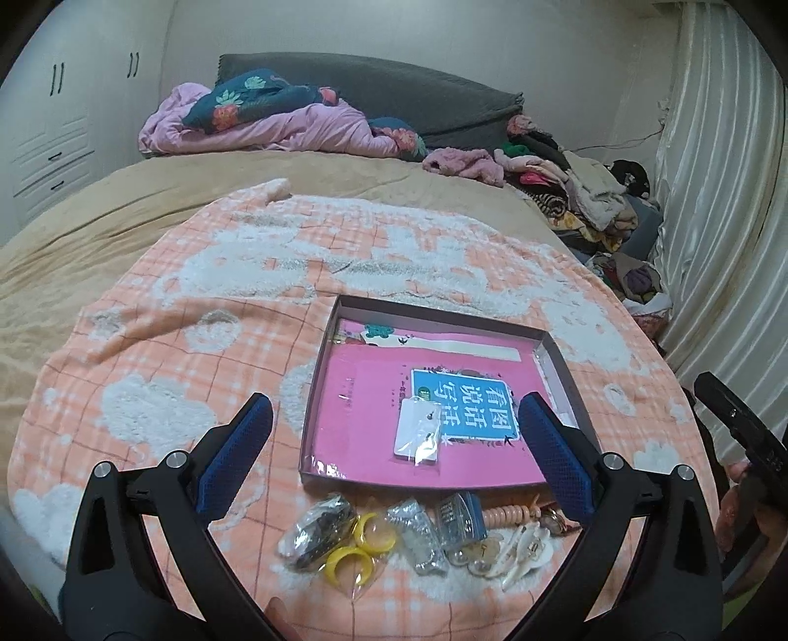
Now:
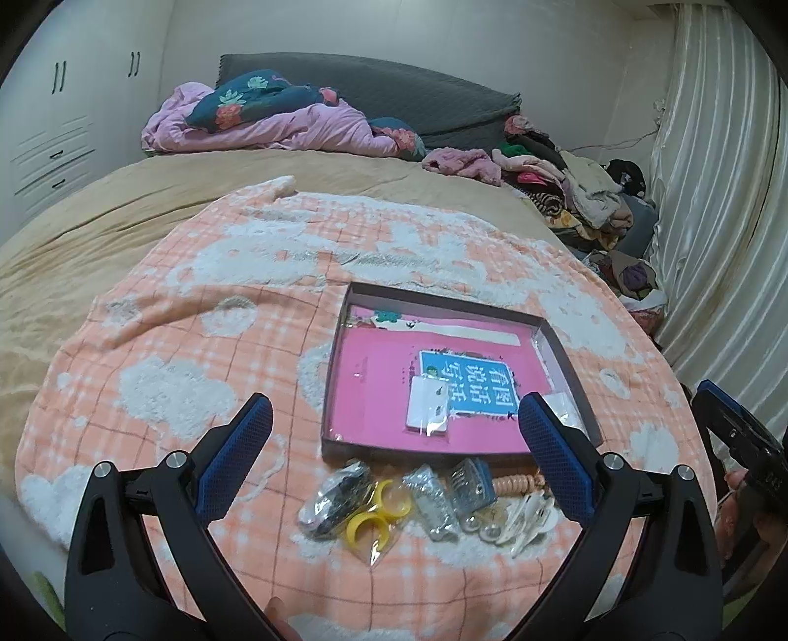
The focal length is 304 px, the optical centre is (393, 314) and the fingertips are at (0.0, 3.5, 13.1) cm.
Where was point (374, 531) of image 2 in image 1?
[356, 565]
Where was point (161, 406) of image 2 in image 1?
[142, 427]
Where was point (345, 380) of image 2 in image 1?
[330, 403]
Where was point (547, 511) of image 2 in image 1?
[542, 545]
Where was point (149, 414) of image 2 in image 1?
[130, 435]
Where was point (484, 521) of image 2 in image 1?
[473, 557]
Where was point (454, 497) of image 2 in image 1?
[441, 532]
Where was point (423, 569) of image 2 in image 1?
[407, 603]
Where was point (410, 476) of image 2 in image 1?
[395, 509]
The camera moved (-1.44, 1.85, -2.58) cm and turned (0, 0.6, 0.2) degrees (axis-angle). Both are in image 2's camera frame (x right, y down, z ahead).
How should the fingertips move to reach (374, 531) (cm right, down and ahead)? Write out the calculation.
Same point in image 1: (356, 565)
Lens distortion: too large to triangulate
Depth by eye ≈ 20.1 cm
Right of the camera ≈ -1.5 cm
Down from the camera ≈ 17.7 cm
From the fingertips = (right, down, depth) - fingertips = (-1.5, 17.7, 20.1) - (0.0, 3.5, 13.1) = (-1.5, 14.2, 7.0) cm
Between the fingers? no
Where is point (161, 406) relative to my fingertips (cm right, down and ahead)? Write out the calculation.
Same point in image 1: (142, 427)
Lens distortion: too large to triangulate
Depth by eye ≈ 22.6 cm
Right of the camera ≈ -23.0 cm
Down from the camera ≈ 9.2 cm
From the fingertips = (right, down, depth) - fingertips = (-23.0, 9.2, 22.6) - (0.0, 3.5, 13.1) = (-23.0, 5.7, 9.5) cm
Between the fingers? no
